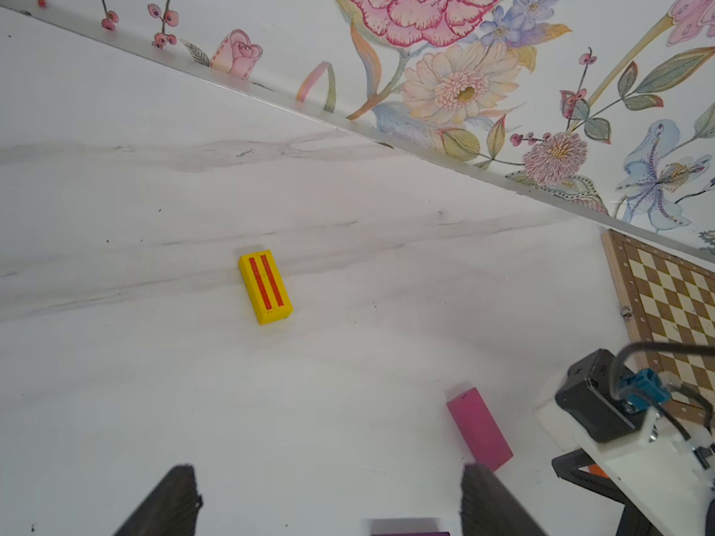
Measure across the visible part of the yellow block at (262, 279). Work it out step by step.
Real size ≈ 5.9 cm
Opposite edges: (253, 253), (277, 320)
Apparent size = √((277 - 253)² + (320 - 253)²) = 71 px
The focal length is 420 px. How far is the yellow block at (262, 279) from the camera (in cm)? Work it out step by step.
Distance from the camera = focal length × real size / apparent size = 420 × 5.9 / 71 = 34.9 cm
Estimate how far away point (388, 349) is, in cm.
38.3
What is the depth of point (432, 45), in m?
0.480
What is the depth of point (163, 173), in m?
0.388
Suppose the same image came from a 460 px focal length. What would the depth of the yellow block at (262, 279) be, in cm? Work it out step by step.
Distance from the camera = focal length × real size / apparent size = 460 × 5.9 / 71 = 38.2 cm
